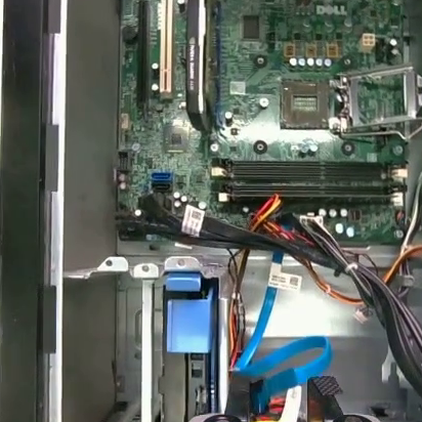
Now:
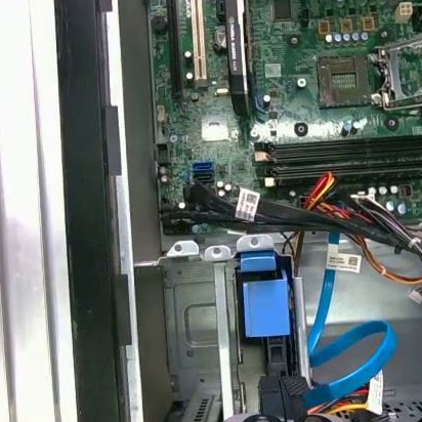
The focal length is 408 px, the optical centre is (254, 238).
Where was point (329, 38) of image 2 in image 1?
[293, 61]
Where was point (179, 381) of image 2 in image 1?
[125, 382]
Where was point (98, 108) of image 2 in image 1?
[38, 125]
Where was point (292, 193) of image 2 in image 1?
[245, 209]
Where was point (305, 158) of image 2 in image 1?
[262, 176]
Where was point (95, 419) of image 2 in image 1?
[13, 421]
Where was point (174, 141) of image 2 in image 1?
[136, 150]
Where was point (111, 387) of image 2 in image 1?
[30, 392]
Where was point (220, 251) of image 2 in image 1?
[149, 269]
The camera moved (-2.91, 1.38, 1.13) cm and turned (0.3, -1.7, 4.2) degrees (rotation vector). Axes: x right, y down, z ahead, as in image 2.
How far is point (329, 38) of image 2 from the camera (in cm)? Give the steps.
In image 1: (293, 61)
Lens distortion: small
With the camera's turn undone = (293, 61) rotated by (-0.3, 1.7, -4.2) degrees = (292, 60)
Parallax in x = 292 - 329 = -37 px
Pixels from centre = 292 - 254 = 38 px
Depth = (focal length * move right - pixels from centre * move ahead) / parallax = (408 * (-2.91) - 38 * 1.13) / (-37) = (-1187.28 - 42.94) / (-37) = -1230.22 / (-37) = 33.2 cm
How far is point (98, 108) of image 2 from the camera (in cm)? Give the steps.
In image 1: (38, 125)
Lens distortion: small
With the camera's turn undone = (38, 125) rotated by (-0.3, 1.7, -4.2) degrees = (46, 144)
Parallax in x = 46 - 98 = -52 px
Pixels from centre = 46 - 254 = -208 px
Depth = (focal length * move right - pixels from centre * move ahead) / parallax = (408 * (-2.91) - (-208) * 1.13) / (-52) = (-1187.28 - (-235.04)) / (-52) = -952.24 / (-52) = 18.3 cm
